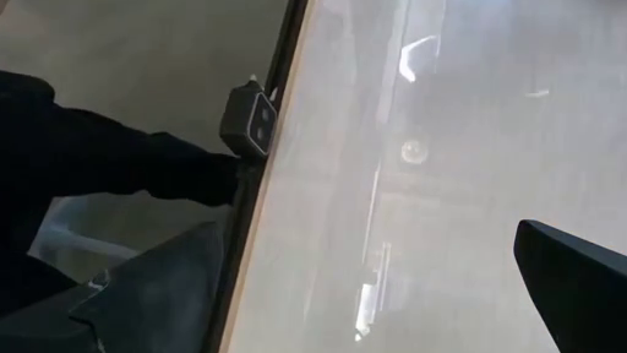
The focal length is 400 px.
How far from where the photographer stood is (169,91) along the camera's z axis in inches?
58.52

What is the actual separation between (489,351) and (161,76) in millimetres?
1504

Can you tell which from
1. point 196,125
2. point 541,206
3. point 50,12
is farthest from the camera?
point 50,12

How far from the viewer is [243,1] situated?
1586 millimetres

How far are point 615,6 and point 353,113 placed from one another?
27.5 cm

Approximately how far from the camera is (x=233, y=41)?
1.520m

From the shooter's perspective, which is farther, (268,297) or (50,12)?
(50,12)

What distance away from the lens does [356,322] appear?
0.999ft

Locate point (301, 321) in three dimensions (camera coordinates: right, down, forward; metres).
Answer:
(-0.009, 0.113, 0.313)

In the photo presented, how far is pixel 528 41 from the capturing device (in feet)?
1.197

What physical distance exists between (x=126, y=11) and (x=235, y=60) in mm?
578

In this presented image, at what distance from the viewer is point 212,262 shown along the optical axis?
3.87 inches

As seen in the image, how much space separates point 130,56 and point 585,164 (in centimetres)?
163.8

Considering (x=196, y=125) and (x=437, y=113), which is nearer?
(x=437, y=113)

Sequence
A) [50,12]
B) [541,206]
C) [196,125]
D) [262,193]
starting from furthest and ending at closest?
[50,12]
[196,125]
[262,193]
[541,206]

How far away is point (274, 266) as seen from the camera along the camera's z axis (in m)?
0.332

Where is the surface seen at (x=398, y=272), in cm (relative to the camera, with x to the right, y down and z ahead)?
(6.7, 7.6, 31.2)

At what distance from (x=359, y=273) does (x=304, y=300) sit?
49 mm

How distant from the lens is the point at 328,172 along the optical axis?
354 millimetres

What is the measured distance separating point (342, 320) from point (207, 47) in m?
1.423

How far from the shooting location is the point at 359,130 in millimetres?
363

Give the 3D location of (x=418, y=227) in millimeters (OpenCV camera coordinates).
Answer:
(86, 41, 321)
